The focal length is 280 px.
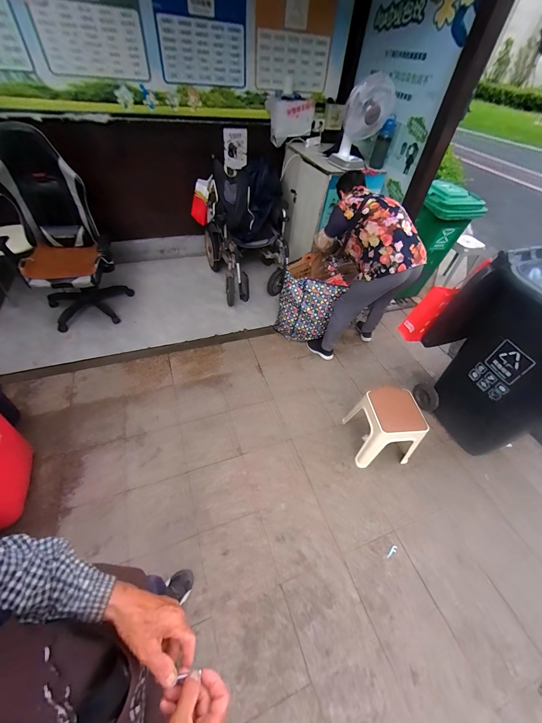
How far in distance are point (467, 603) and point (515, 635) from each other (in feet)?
0.579

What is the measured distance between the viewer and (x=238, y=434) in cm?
165.6

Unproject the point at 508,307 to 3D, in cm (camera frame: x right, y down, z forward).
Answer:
(109.5, -25.1, 127.5)

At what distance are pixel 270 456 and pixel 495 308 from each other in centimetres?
137.1

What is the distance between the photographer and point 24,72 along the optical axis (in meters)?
1.085

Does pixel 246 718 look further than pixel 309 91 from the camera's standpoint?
No

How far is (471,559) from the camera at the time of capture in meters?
1.279

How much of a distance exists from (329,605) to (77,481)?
4.270 feet

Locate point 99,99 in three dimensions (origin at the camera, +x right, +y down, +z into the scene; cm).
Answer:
(-95.0, -144.9, 152.7)

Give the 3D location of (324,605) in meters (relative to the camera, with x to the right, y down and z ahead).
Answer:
(0.227, 1.037, 1.173)

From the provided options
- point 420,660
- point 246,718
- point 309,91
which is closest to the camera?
point 246,718

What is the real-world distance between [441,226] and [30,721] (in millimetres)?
2644

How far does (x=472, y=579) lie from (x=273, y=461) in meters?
1.025

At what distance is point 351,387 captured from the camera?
1978 millimetres

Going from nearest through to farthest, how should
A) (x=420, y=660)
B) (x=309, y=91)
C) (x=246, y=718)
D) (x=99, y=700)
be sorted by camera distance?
(x=99, y=700), (x=246, y=718), (x=420, y=660), (x=309, y=91)

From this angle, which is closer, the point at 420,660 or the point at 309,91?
the point at 420,660

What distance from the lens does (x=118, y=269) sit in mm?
2406

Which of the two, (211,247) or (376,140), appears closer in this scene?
(376,140)

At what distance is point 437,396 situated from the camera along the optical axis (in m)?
1.734

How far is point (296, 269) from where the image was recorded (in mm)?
2086

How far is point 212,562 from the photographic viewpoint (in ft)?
4.060

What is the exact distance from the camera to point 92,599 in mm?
381

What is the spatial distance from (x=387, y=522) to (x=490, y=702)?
0.632 metres
